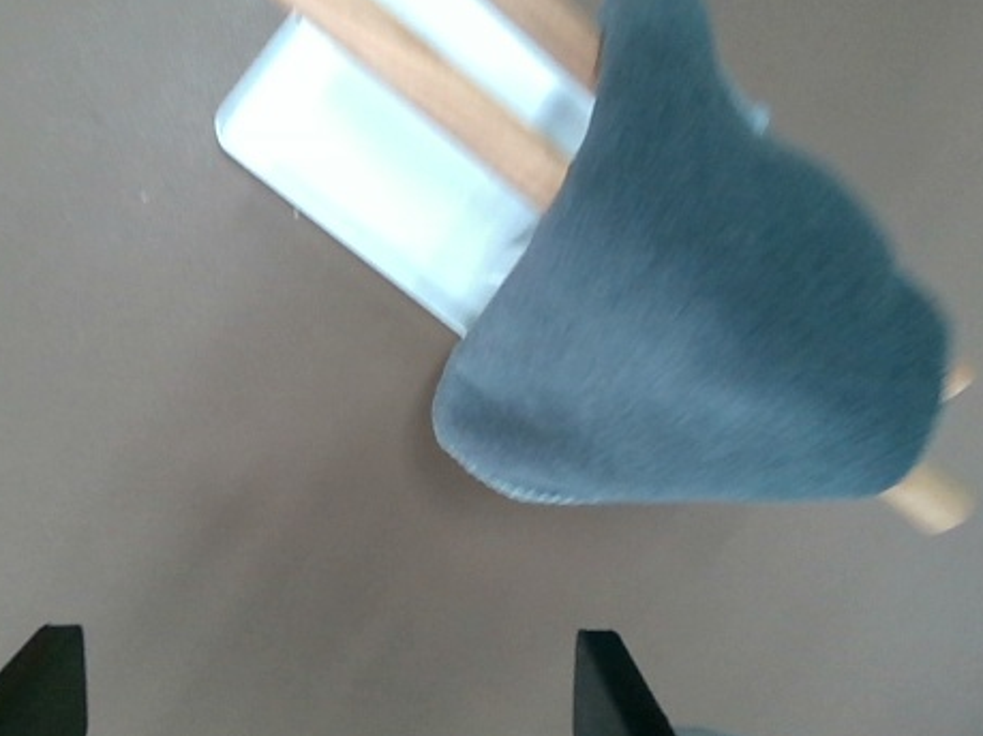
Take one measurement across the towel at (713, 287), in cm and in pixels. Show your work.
Physical size ≈ 9.8 cm
Endpoints: (544, 214), (943, 387)
Apparent size = √((943 - 544)² + (387 - 214)²) = 435 px
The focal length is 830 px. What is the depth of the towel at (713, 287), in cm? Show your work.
Depth = focal length × physical size / apparent size = 830 × 9.8 / 435 = 18.7 cm
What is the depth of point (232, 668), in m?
0.331
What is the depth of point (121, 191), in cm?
30.6
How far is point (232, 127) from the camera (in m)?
0.307
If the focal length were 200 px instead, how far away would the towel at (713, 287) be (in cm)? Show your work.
Depth = focal length × physical size / apparent size = 200 × 9.8 / 435 = 4.5 cm
